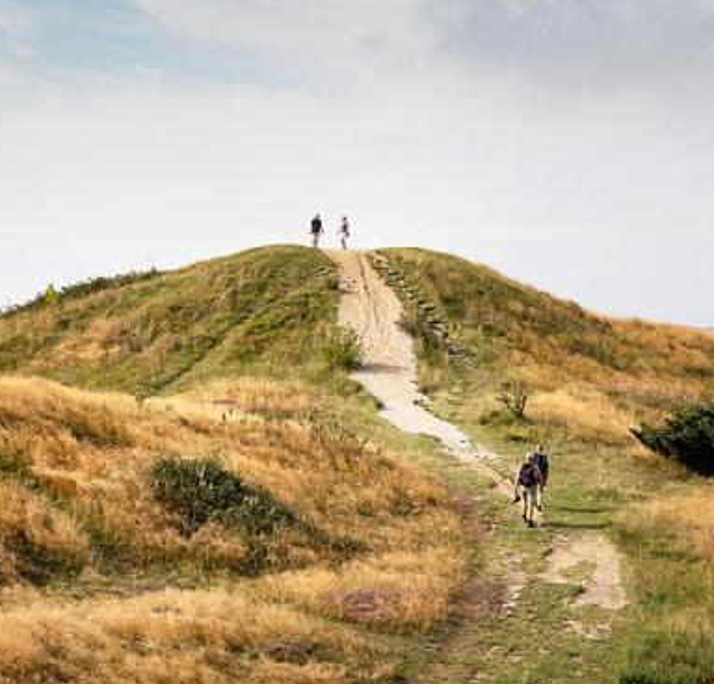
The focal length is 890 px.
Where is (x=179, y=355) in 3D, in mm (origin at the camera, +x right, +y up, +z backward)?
(-8746, -693, -44560)

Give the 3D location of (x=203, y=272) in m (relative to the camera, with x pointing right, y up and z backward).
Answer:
(-9.79, 4.47, -57.65)

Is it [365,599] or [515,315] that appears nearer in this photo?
[365,599]

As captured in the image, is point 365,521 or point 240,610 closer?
point 240,610

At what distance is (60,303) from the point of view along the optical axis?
183 ft

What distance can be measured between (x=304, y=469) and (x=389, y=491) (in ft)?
8.30

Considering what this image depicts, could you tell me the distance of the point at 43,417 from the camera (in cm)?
2413

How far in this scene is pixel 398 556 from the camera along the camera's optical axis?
20.0m

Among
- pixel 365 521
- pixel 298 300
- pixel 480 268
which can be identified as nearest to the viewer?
pixel 365 521

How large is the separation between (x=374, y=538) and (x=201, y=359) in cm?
2428

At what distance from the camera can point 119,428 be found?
81.3ft

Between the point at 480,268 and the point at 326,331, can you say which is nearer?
the point at 326,331

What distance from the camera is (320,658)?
14430 millimetres

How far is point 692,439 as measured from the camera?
93.4 feet

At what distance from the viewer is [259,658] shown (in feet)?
46.0

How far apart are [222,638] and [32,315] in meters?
43.4

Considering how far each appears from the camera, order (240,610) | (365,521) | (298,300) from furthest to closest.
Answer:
(298,300), (365,521), (240,610)

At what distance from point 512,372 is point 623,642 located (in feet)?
90.4

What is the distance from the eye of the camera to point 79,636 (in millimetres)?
13747

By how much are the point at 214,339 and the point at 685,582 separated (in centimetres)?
3209

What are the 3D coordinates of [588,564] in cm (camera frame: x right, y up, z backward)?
(526, -505, -1993)

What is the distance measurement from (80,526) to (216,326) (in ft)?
96.0

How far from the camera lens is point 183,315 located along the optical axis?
164 feet
